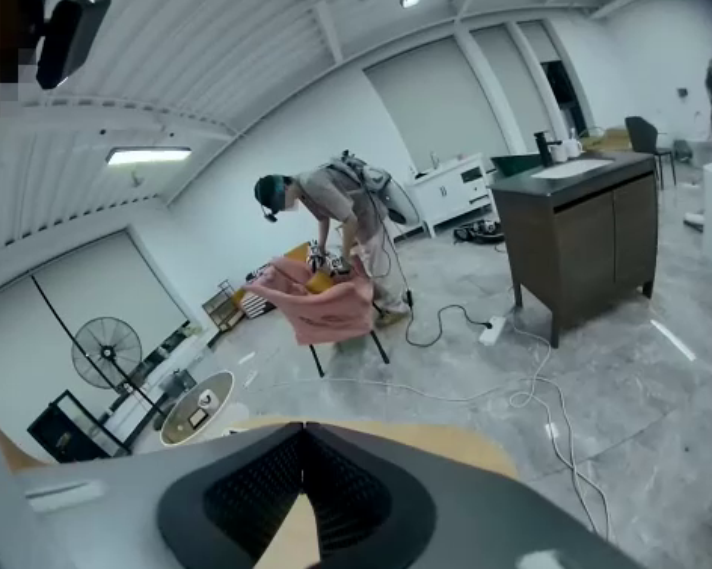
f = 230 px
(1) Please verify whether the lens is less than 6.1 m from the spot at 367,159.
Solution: Yes
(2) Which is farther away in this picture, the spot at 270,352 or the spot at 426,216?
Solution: spot at 426,216
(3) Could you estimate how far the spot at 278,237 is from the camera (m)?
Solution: 3.83
